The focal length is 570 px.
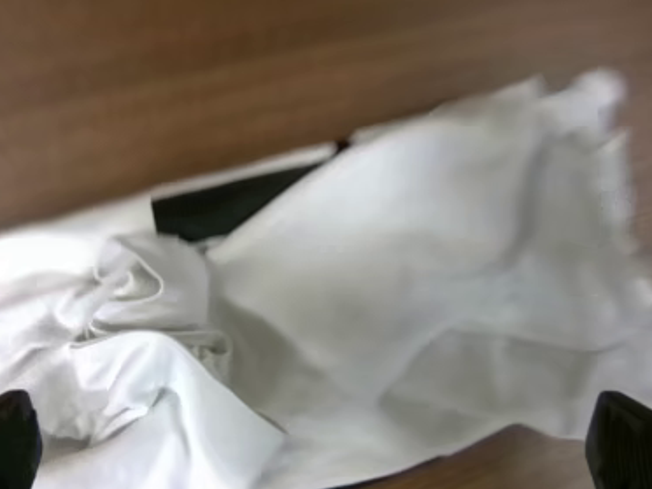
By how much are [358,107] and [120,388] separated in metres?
0.150

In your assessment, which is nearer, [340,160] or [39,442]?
[39,442]

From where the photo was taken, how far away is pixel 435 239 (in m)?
0.252

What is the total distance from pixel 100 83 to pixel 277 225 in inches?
3.59

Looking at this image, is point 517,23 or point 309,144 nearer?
point 309,144

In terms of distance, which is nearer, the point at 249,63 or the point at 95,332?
the point at 95,332

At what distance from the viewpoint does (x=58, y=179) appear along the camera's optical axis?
0.221 m

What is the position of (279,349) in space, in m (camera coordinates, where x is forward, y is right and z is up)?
(0.242, -0.020, -0.044)

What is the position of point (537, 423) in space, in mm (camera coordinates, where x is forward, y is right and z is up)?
(269, 98, -83)

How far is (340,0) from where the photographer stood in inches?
9.78

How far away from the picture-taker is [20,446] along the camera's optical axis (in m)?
0.091

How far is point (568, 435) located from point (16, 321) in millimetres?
248

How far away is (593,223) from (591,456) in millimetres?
202

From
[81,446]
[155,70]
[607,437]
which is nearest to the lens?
[607,437]

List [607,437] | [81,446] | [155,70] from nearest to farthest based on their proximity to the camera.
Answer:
[607,437]
[81,446]
[155,70]

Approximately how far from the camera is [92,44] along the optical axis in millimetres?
223

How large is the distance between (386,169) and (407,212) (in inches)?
0.85

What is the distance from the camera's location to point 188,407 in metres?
0.205

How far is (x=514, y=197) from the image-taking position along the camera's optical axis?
257mm

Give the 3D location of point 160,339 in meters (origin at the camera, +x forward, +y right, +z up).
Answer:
(0.201, -0.058, -0.033)

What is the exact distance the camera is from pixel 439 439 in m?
0.260

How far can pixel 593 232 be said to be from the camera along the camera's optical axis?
0.904ft

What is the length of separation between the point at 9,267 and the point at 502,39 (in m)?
0.238
